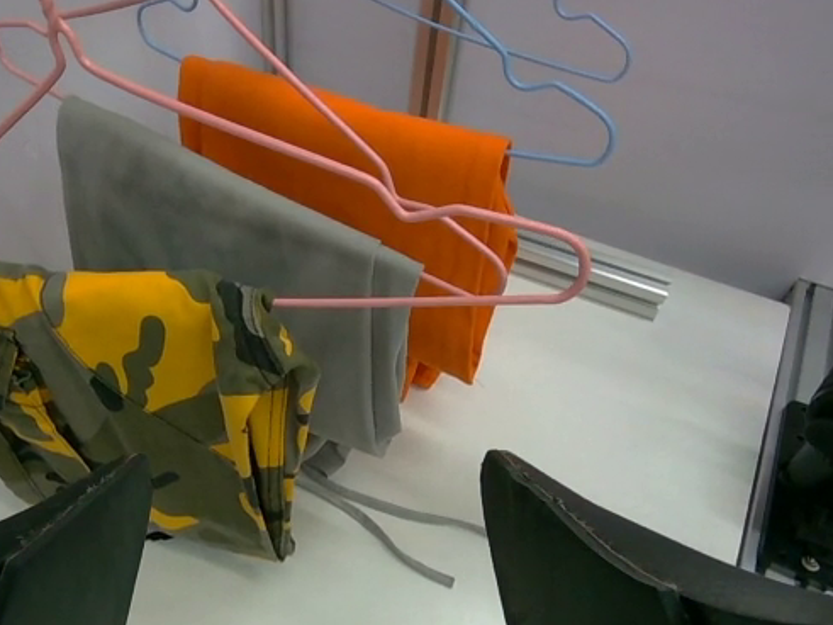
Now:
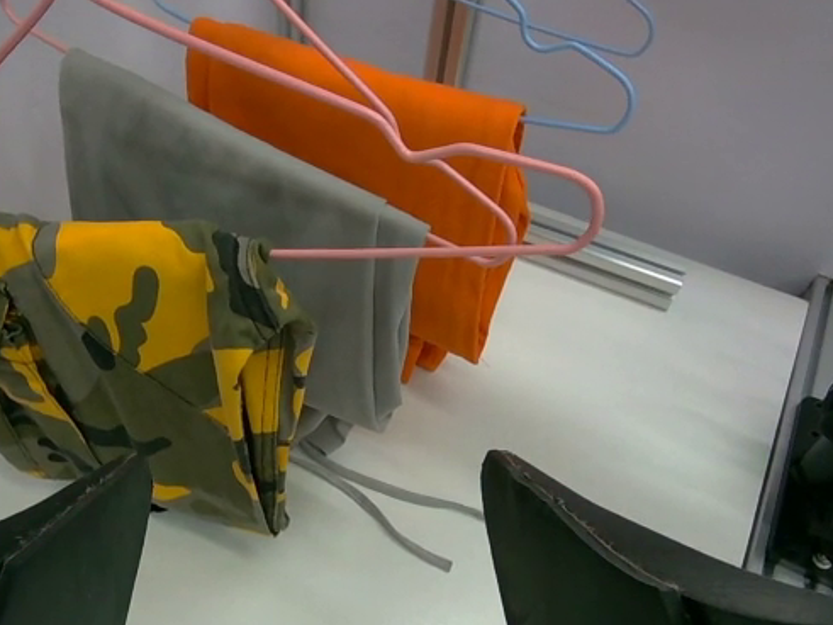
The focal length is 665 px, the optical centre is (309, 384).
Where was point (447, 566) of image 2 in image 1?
[449, 582]
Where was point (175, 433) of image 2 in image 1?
[182, 468]
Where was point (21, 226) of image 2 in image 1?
[28, 277]
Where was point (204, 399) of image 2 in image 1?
[211, 436]
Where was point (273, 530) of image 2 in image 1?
[280, 556]
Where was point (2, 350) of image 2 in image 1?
[12, 395]
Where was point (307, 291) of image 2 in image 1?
[307, 325]
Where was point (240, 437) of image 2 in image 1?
[247, 474]
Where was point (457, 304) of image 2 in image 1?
[450, 328]
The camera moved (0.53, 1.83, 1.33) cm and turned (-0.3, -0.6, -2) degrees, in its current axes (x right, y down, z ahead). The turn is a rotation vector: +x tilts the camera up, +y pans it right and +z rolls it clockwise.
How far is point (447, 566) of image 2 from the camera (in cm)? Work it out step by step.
Same point in image 1: (449, 582)
Lens distortion: small
Without the rotation = (449, 582) rotated by (0.3, 0.6, 2) degrees = (449, 584)
Shift in y = 584 - 566 = 18 px
Pixels from centre = 584 - 384 = 200 px
Depth = (focal length * move down - pixels from centre * move ahead) / shift = (665 * 1.83 - 200 * 1.33) / 18 = (1216.95 - 266) / 18 = 950.95 / 18 = 52.8 cm
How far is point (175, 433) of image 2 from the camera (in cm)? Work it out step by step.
Same point in image 1: (182, 468)
Lens distortion: small
Without the rotation = (182, 468) rotated by (0.3, 0.6, 2) degrees = (186, 460)
Shift in y = 460 - 433 = 27 px
Pixels from centre = 460 - 384 = 76 px
Depth = (focal length * move down - pixels from centre * move ahead) / shift = (665 * 1.83 - 76 * 1.33) / 27 = (1216.95 - 101.08) / 27 = 1115.87 / 27 = 41.3 cm
